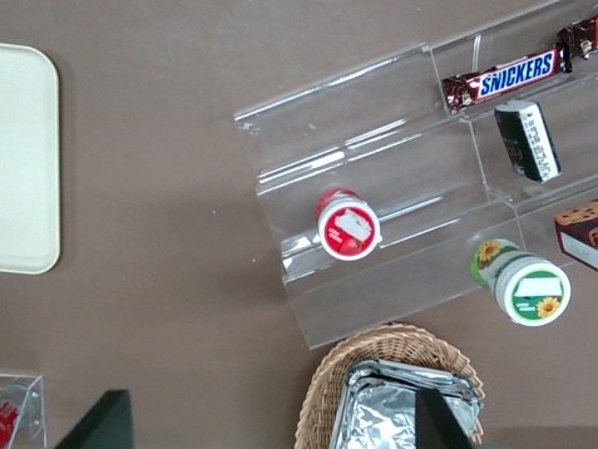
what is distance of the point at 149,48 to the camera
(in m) Its depth is about 0.547 m.
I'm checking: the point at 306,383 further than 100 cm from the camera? no
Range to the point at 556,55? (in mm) 478 mm.
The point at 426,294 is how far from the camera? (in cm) Its depth is about 50.5 cm.
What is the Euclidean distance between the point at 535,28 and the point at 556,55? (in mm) Estimated: 83 mm.
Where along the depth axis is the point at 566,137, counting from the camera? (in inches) The camera is 22.2 in from the point at 566,137.
